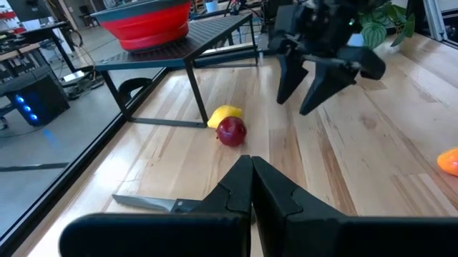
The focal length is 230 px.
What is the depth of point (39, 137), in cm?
262.5
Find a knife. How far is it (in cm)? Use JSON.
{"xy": [179, 205], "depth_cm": 28.3}
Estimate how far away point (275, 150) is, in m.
0.348
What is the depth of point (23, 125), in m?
3.052
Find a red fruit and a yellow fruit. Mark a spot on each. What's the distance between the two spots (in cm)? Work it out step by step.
Red fruit: at (231, 129), depth ≈ 35.8 cm
Yellow fruit: at (226, 111), depth ≈ 40.7 cm
Gap in the image plane ≈ 3.4 cm
Depth gap = 40.7 − 35.8 = 4.9 cm
Straight-line distance = √(gap in the image plane² + depth gap²) = √(3.4² + 4.9²) = 6.0 cm
